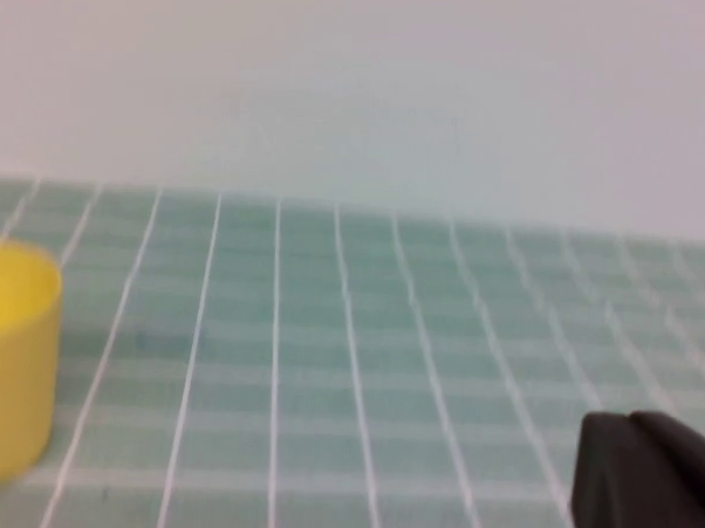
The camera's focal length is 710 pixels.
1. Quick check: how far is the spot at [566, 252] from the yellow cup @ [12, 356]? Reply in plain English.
Somewhere around 45.2 cm.
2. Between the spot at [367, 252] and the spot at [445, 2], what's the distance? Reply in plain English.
Best guess: 19.9 cm.
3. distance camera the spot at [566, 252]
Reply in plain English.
Estimated at 60.3 cm.
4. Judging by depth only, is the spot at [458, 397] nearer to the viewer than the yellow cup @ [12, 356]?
No
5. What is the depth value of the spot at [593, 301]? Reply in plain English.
The spot at [593, 301] sits about 54.2 cm away.
